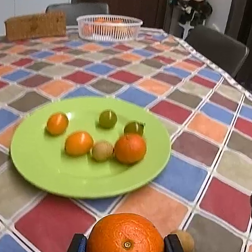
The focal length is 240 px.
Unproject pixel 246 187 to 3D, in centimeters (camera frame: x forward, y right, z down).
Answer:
(29.2, 16.9, 7.9)

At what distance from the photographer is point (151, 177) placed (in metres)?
0.263

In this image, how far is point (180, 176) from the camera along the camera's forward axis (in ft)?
0.970

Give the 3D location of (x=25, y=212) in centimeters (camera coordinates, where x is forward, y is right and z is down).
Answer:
(22.7, -11.0, 8.9)

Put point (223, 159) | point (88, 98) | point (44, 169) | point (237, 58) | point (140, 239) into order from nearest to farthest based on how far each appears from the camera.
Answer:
point (140, 239) → point (44, 169) → point (223, 159) → point (88, 98) → point (237, 58)

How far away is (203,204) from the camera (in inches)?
10.23

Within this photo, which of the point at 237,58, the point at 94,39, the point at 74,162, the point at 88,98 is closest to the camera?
the point at 74,162

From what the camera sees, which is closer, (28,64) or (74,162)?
(74,162)

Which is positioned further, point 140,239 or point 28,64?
point 28,64

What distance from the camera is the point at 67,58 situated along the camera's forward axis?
2.146 feet

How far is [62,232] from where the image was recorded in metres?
0.213

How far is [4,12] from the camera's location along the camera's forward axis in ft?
5.266

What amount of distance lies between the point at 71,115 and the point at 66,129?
0.034 metres

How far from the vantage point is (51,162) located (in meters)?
0.289

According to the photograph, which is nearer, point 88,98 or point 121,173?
point 121,173

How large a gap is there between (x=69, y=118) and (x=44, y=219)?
18.6cm

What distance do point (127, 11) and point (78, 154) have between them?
2.356 meters

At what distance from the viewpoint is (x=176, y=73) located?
24.61 inches

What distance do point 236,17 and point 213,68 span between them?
54.12 inches

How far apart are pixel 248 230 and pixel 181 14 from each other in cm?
226.0

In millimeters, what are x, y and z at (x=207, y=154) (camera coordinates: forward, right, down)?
(342, 123, 40)

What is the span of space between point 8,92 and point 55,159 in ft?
0.869

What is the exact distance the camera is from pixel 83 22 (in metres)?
0.829
